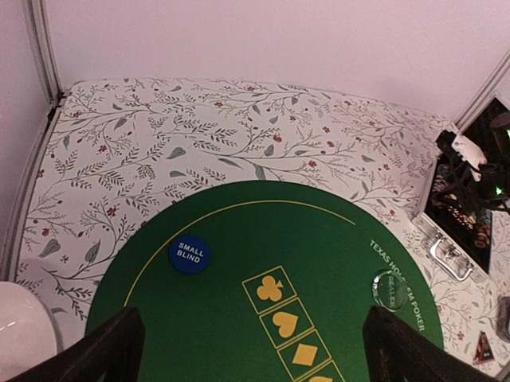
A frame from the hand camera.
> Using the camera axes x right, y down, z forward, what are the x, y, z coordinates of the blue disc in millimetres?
(-74, 77, 308)
